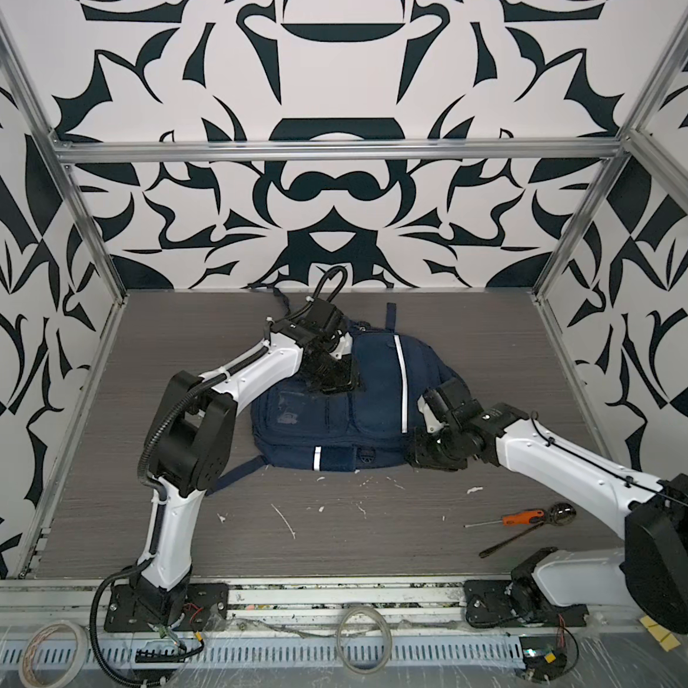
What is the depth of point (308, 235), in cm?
115.7
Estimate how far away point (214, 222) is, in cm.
112.2
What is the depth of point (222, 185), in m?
1.041
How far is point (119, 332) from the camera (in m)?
1.191
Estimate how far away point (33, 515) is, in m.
0.906
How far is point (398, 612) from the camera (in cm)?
75.6
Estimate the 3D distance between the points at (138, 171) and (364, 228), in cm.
55.3
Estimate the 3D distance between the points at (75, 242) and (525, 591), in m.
1.158
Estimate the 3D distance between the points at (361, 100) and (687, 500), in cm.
83.1
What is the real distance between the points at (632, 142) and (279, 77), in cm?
72.7
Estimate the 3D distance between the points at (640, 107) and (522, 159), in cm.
22.0
